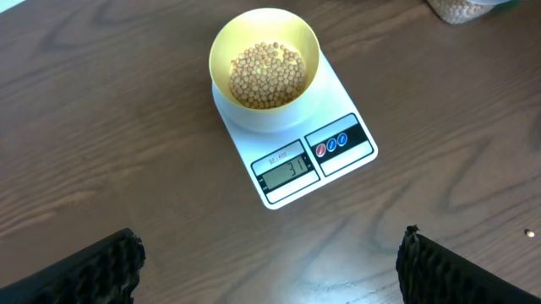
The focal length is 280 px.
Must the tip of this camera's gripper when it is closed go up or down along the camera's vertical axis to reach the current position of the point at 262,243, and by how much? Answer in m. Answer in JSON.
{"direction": "down", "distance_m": 0.076}

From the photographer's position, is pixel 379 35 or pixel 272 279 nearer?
pixel 272 279

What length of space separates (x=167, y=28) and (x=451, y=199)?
44.7 centimetres

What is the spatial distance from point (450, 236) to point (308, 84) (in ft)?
0.78

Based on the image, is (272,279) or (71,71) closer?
(272,279)

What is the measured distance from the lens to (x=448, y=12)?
354mm

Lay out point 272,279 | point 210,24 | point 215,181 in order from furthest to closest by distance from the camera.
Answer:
1. point 210,24
2. point 215,181
3. point 272,279

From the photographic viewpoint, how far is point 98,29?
16.37 inches

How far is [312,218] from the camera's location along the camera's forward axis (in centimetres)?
33.2

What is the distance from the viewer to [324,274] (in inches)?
12.53

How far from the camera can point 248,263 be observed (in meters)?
0.33

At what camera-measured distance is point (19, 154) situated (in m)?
0.38

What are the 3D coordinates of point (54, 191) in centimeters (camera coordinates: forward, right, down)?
(36.7, -29.5, 5.3)

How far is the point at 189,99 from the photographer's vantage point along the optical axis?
14.88 inches

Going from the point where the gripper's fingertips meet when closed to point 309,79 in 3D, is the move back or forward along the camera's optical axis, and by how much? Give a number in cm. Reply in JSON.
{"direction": "forward", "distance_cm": 21.2}

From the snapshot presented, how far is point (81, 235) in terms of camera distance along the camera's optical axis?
13.85 inches

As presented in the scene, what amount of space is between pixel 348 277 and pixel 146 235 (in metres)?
0.25

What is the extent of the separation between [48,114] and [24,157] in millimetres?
68

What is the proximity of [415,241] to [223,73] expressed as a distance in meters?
0.27

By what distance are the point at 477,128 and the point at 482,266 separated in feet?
0.53

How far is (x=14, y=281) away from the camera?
347mm

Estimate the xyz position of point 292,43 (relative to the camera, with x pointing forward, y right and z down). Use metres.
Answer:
(0.327, 0.024, -0.130)

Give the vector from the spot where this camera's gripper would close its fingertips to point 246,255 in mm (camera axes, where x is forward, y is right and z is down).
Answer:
(235, -31, 90)

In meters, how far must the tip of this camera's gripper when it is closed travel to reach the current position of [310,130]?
0.25

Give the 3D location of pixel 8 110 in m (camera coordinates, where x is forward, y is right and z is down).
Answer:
(0.400, -0.388, -0.062)

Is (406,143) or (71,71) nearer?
(406,143)

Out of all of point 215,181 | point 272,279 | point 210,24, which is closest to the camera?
point 272,279
